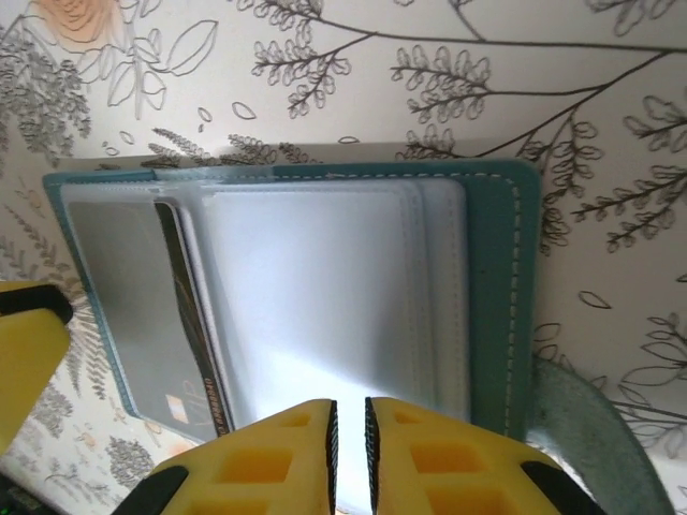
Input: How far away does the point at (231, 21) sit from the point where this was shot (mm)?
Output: 94 millimeters or so.
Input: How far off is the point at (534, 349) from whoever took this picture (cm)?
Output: Depth: 8.7 centimeters.
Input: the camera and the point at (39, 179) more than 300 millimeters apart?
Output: No
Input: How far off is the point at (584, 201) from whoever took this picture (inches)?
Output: I'd estimate 2.9 inches.
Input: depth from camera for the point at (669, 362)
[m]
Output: Its depth is about 0.076 meters.
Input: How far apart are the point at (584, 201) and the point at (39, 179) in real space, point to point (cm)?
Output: 18.3 centimeters
